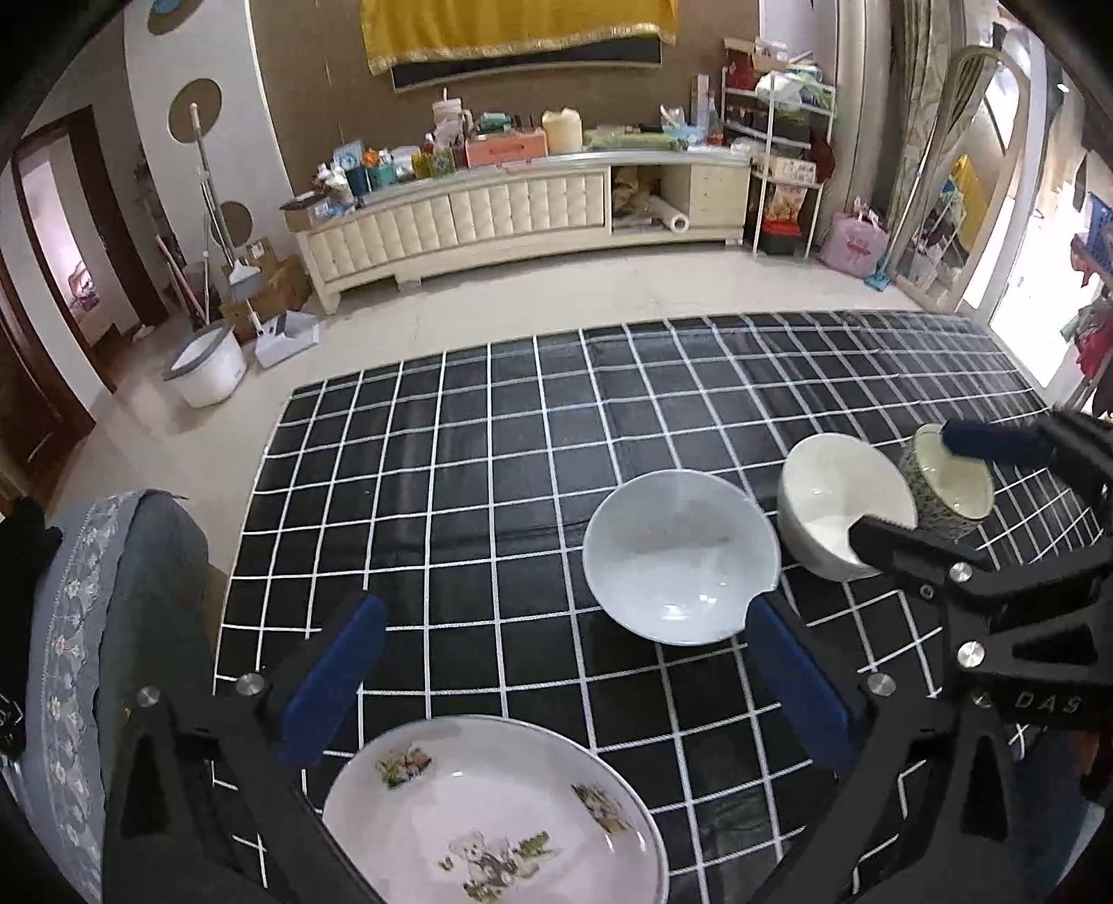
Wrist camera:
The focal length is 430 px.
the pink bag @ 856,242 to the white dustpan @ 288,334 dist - 225.2 cm.
